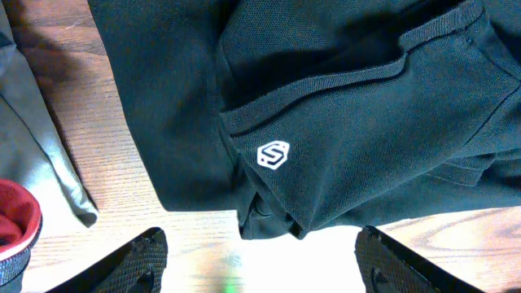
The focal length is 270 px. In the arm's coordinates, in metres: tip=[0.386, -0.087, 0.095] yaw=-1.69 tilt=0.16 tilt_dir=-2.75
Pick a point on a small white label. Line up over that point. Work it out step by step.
Small white label: at (272, 153)
Going straight down, the gripper lands at: (252, 144)
Offset right in the picture ≈ 0.011 m
Offset up in the picture ≈ -0.006 m
Picture right, in the arm's axes = (cos(yaw), sin(yaw)) = (cos(-1.69), sin(-1.69)) = (-0.119, -0.993)
Picture up, in the arm's axes = (-sin(yaw), cos(yaw)) = (0.993, -0.119)
Move = offset right × picture right + offset up × picture up = 0.011 × (-0.119, -0.993) + (-0.006) × (0.993, -0.119) = (-0.007, -0.010) m
Target = tip + move = (0.386, -0.087) + (-0.007, -0.010) = (0.379, -0.097) m
Length of the move = √((-0.007)² + (-0.010)²) = 0.012 m
Lined up to begin with (within 0.02 m)? 0.012 < 0.02, so yes
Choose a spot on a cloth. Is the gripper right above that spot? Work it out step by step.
Cloth: at (322, 114)
Going straight down, the gripper lands at: (252, 144)
Offset right in the picture ≈ 0.039 m
Offset up in the picture ≈ 0.015 m
Picture right, in the arm's axes = (cos(yaw), sin(yaw)) = (cos(-1.69), sin(-1.69)) = (-0.119, -0.993)
Picture up, in the arm's axes = (-sin(yaw), cos(yaw)) = (0.993, -0.119)
Move = offset right × picture right + offset up × picture up = 0.039 × (-0.119, -0.993) + 0.015 × (0.993, -0.119) = (0.010, -0.041) m
Target = tip + move = (0.386, -0.087) + (0.010, -0.041) = (0.396, -0.128) m
Length of the move = √(0.010² + (-0.041)²) = 0.042 m
Lined up (within 0.02 m)? 0.042 ≥ 0.02, so no
